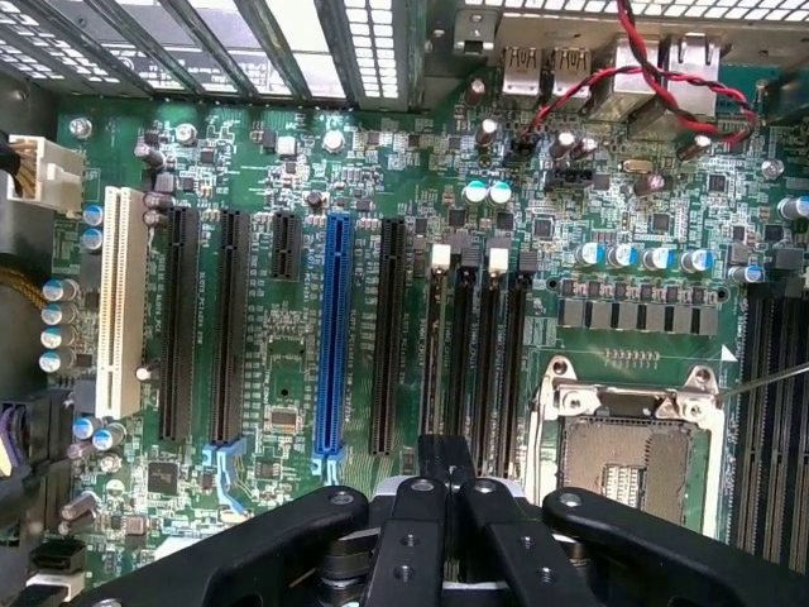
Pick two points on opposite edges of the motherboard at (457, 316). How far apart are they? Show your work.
Real span ≈ 26.6 cm
Edges: (71, 342), (743, 297)
Span in the image = √((743 − 71)² + (342 − 297)²) = 674 px
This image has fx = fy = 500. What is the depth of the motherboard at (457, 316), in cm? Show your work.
Depth = focal length × real span / span in the image = 500 × 26.6 / 674 = 19.7 cm
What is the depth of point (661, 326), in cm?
18.8
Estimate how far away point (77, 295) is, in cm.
19.5
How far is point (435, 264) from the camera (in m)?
0.175
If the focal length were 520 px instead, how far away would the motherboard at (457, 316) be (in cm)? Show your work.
Depth = focal length × real span / span in the image = 520 × 26.6 / 674 = 20.5 cm
